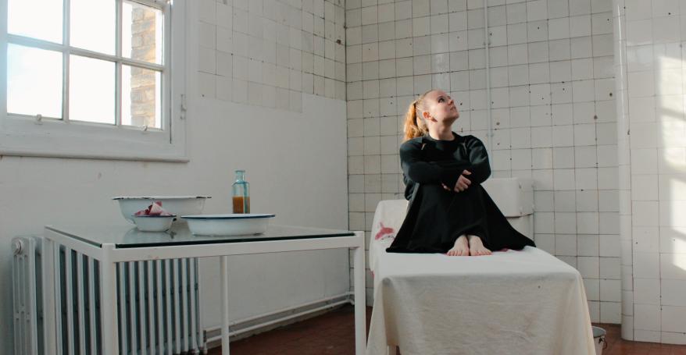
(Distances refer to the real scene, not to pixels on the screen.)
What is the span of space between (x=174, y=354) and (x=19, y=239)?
94 centimetres

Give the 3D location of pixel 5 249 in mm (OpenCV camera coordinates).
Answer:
(-1306, 278, 2119)

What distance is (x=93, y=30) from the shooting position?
2.45 metres

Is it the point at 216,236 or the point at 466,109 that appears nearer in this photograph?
the point at 216,236

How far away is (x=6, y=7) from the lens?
83.7 inches

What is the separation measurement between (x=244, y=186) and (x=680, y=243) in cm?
227

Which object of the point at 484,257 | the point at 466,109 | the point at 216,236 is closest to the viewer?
the point at 216,236

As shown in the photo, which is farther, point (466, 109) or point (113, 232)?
point (466, 109)

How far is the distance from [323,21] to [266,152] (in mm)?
1107

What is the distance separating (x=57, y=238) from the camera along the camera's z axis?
1798 millimetres

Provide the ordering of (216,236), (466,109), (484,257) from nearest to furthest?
(216,236), (484,257), (466,109)

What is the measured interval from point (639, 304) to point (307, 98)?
89.9 inches

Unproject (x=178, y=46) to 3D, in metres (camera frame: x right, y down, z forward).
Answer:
(-0.83, -0.67, 2.78)

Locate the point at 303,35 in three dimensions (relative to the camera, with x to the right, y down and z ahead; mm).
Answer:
(-261, -940, 3625)

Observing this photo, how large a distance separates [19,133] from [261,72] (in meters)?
1.46

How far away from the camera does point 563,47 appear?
3.32 metres

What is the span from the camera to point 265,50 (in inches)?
131

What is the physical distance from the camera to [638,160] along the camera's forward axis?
293 cm

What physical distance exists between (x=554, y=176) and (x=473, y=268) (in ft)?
6.32

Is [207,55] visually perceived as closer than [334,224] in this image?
Yes

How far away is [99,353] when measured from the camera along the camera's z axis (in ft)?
7.35

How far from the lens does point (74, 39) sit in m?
2.38

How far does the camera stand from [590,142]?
10.7 ft
